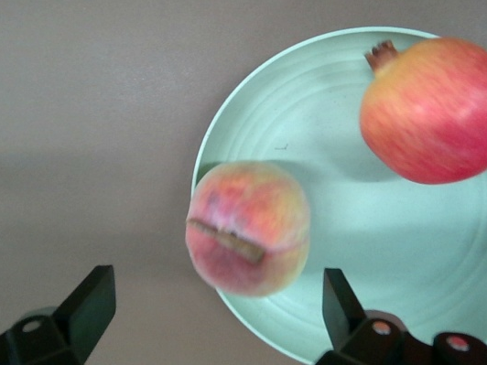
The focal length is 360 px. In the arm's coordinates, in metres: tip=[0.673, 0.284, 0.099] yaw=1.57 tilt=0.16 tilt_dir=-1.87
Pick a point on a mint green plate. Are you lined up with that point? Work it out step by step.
Mint green plate: at (438, 255)
Spot straight below the gripper: (234, 251)
Gap right in the picture: about 0.130 m
Gap up in the picture: about -0.023 m
Picture right, in the arm's axes = (cos(yaw), sin(yaw)) = (cos(1.57), sin(1.57)) = (0.001, 1.000)
Picture up, in the arm's axes = (-sin(yaw), cos(yaw)) = (-1.000, 0.001)
Move = gap right * picture right + gap up * picture up = 0.130 * (0.001, 1.000) + (-0.023) * (-1.000, 0.001) = (0.023, 0.130) m
Target = tip + move = (0.673, 0.284) + (0.023, 0.130) = (0.696, 0.414) m
Length of the move = sqrt(0.023^2 + 0.130^2) = 0.132 m
Lined up (within 0.02 m)? 0.132 >= 0.02, so no
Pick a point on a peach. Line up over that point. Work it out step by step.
Peach: at (248, 218)
Spot straight below the gripper: (234, 251)
Gap right in the picture: about 0.008 m
Gap up in the picture: about 0.018 m
Picture right, in the arm's axes = (cos(yaw), sin(yaw)) = (cos(1.57), sin(1.57)) = (0.001, 1.000)
Picture up, in the arm's axes = (-sin(yaw), cos(yaw)) = (-1.000, 0.001)
Move = gap right * picture right + gap up * picture up = 0.008 * (0.001, 1.000) + 0.018 * (-1.000, 0.001) = (-0.018, 0.008) m
Target = tip + move = (0.673, 0.284) + (-0.018, 0.008) = (0.655, 0.292) m
Length of the move = sqrt((-0.018)^2 + 0.008^2) = 0.01970 m
Lined up before moving (within 0.02 m)? 0.01970 < 0.02, so yes
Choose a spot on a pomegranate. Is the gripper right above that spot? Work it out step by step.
Pomegranate: at (439, 111)
Spot straight below the gripper: (234, 251)
Gap right in the picture: about 0.100 m
Gap up in the picture: about 0.075 m
Picture right, in the arm's axes = (cos(yaw), sin(yaw)) = (cos(1.57), sin(1.57)) = (0.001, 1.000)
Picture up, in the arm's axes = (-sin(yaw), cos(yaw)) = (-1.000, 0.001)
Move = gap right * picture right + gap up * picture up = 0.100 * (0.001, 1.000) + 0.075 * (-1.000, 0.001) = (-0.075, 0.100) m
Target = tip + move = (0.673, 0.284) + (-0.075, 0.100) = (0.598, 0.384) m
Length of the move = sqrt((-0.075)^2 + 0.100^2) = 0.125 m
Lined up (within 0.02 m)? 0.125 >= 0.02, so no
